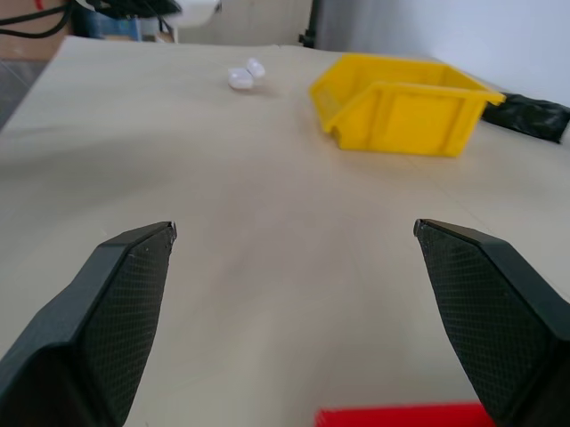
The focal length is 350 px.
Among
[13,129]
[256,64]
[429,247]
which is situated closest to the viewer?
[429,247]

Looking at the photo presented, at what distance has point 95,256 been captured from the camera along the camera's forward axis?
7.1 cm

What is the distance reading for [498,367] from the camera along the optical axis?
66 millimetres

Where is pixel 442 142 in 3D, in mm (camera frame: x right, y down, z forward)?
(189, -82, 406)

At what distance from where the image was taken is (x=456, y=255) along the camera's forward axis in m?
0.081

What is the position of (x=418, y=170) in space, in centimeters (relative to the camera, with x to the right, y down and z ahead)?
(15.3, -4.7, 38.7)

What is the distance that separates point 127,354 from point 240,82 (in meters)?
0.491

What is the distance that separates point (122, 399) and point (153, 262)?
0.098 feet

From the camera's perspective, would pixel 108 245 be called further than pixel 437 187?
No

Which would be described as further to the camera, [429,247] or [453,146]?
[453,146]

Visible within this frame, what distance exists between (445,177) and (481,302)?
1.147 feet

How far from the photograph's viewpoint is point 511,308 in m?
0.063

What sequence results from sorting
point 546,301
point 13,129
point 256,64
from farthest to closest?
point 256,64 → point 13,129 → point 546,301

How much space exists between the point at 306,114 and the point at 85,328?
455 mm

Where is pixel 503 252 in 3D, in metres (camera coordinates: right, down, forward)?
(0.046, 0.008, 0.072)

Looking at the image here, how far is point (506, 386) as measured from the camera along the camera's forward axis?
0.211 ft

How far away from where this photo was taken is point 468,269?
0.250 feet

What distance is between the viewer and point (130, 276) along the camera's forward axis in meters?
0.071

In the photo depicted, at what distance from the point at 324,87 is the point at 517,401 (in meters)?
0.435

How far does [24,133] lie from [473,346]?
0.410 metres

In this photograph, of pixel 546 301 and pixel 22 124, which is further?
pixel 22 124

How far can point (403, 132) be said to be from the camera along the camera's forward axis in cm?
39.2

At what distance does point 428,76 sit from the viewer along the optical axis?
47.4 centimetres
